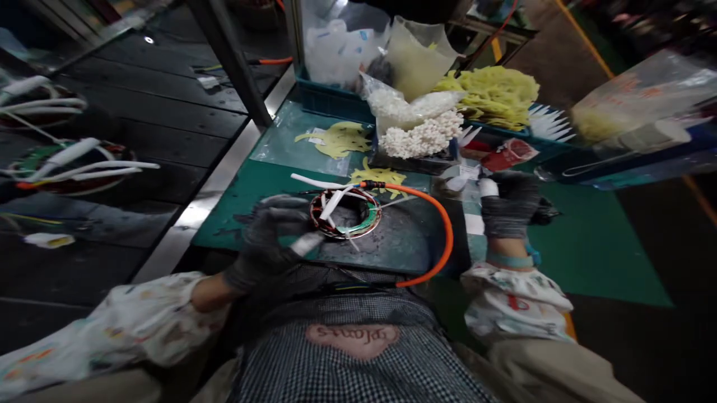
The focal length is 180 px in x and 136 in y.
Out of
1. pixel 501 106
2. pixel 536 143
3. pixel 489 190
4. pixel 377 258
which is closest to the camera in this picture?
pixel 489 190

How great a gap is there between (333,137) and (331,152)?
0.185 feet

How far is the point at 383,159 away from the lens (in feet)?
1.285

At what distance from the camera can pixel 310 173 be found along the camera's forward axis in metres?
0.380

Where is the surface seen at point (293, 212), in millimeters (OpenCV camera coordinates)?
(-74, 15, 210)

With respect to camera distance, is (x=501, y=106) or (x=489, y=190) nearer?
(x=489, y=190)

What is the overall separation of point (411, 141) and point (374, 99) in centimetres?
10.7

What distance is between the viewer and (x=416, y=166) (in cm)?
40.8

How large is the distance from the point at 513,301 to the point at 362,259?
0.237 m

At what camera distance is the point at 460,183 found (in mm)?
388

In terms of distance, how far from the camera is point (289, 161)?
1.237 feet

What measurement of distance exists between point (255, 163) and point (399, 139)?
0.288 m

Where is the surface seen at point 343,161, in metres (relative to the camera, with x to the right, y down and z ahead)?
(-0.028, -0.126, 0.403)

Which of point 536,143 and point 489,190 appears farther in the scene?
point 536,143

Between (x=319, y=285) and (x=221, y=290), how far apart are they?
260mm

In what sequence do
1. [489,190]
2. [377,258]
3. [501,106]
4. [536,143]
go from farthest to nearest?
[536,143] → [501,106] → [377,258] → [489,190]

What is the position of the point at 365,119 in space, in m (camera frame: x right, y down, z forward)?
(0.026, -0.283, 0.447)

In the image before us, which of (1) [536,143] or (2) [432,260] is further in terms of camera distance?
(1) [536,143]

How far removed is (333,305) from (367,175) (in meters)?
0.355

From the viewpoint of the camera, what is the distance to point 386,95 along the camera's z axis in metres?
0.278

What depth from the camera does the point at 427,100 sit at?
287mm

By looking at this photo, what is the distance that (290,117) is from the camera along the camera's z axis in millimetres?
429

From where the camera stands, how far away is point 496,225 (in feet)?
0.855
